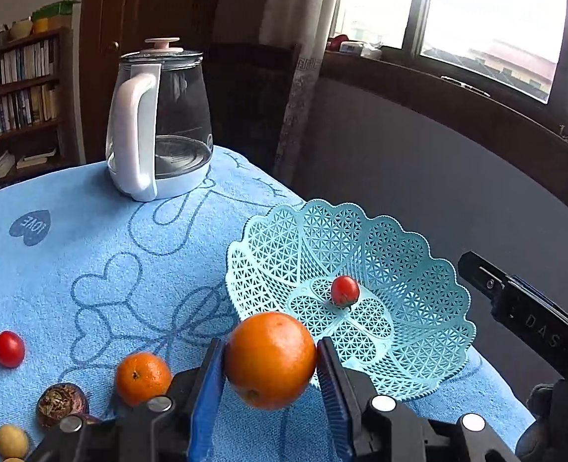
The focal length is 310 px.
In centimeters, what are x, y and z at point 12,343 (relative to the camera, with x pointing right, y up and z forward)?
(-20.8, -7.9, 15.2)

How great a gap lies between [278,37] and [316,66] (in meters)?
0.205

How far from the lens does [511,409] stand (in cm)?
19.1

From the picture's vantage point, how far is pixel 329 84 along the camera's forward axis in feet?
3.397

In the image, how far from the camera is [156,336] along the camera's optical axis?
0.212 meters

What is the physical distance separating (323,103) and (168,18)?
1.156m

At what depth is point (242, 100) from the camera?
4.014 ft

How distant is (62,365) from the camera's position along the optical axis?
6.71 inches

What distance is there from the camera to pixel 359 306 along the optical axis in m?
0.276

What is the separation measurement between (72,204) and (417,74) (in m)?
0.828

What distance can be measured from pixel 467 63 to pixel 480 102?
0.278 metres

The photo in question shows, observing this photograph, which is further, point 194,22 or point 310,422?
point 194,22

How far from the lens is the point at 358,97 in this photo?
91.7cm

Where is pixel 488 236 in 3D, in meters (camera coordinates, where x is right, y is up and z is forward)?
(0.464, 0.002, 0.584)

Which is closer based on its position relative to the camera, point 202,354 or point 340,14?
point 202,354

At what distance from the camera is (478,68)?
0.669 meters

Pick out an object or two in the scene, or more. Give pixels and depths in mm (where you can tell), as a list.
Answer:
- mandarin (143, 377): 157 mm
- big orange (271, 361): 99 mm
- dark round fruit (62, 405): 132 mm
- light blue lacy basket (419, 288): 280 mm
- glass kettle (158, 124)
- blue towel (86, 258): 260 mm

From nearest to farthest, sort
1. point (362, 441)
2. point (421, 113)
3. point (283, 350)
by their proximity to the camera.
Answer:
point (362, 441) < point (283, 350) < point (421, 113)
